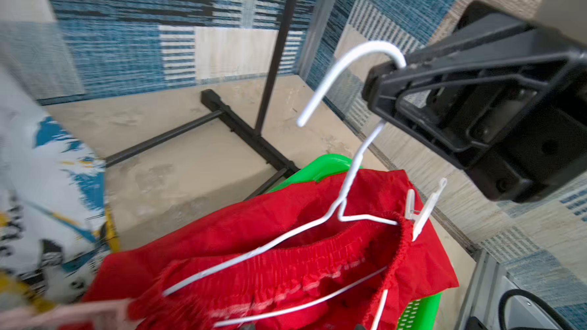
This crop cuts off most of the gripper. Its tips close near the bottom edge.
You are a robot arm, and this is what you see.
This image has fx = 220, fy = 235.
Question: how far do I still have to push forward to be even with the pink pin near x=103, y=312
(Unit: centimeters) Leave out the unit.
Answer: 4.0

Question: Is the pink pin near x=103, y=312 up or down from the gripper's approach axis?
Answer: down

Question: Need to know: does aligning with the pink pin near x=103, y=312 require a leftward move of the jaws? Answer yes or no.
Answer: yes

